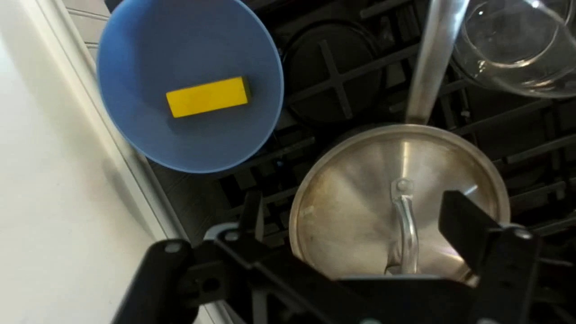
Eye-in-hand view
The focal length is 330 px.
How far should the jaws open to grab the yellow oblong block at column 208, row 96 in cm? 2.8 cm
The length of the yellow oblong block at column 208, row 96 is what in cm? 8.3 cm
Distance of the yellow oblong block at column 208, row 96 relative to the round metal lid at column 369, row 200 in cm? 19.0 cm
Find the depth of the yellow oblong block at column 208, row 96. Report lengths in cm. 33.8 cm
